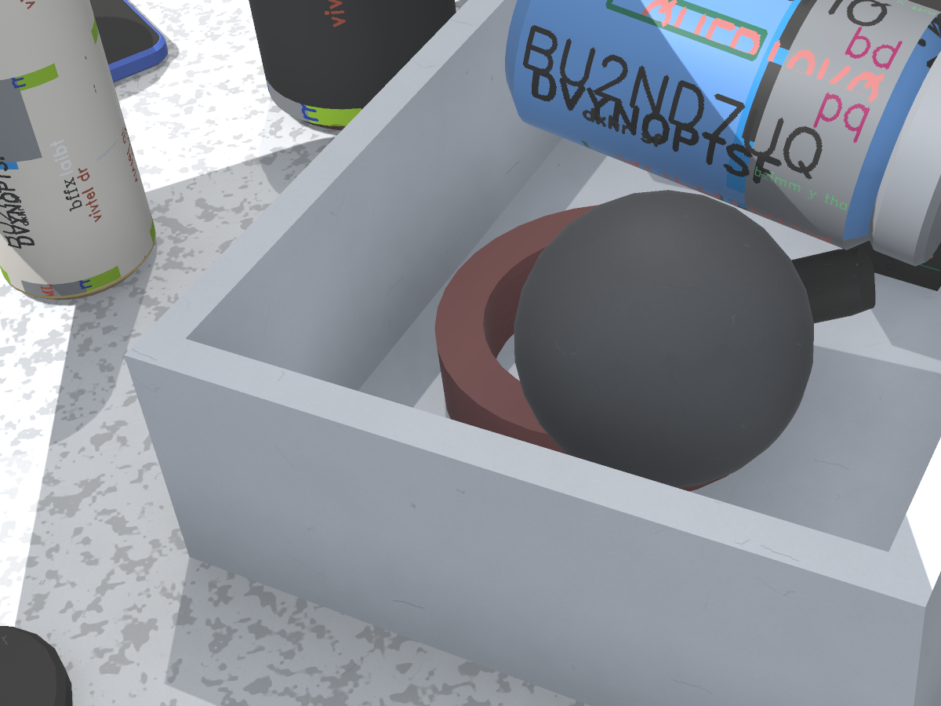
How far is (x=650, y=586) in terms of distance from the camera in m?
0.368

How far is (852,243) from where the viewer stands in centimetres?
43.3

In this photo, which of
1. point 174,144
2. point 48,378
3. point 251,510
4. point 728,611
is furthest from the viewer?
point 174,144

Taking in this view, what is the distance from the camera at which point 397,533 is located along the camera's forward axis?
40.3cm

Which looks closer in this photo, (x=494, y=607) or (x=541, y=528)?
(x=541, y=528)

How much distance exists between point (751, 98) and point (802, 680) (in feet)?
0.472

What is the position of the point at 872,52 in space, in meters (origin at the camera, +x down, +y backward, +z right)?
(-0.073, -0.407, 0.098)

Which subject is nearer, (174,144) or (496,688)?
(496,688)

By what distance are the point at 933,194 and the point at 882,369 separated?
91mm

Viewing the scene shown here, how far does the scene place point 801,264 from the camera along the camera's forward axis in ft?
1.471

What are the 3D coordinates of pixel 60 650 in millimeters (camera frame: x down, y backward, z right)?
(79, -441, -108)

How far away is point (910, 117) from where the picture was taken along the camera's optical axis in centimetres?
40.4

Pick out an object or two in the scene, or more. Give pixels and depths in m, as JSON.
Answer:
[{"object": "ball", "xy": [664, 338], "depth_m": 0.376}]

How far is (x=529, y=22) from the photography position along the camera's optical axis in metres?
0.434

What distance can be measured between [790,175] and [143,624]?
206 mm

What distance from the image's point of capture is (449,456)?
374 mm

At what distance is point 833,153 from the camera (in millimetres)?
409

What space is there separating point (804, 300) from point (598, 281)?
0.170 feet
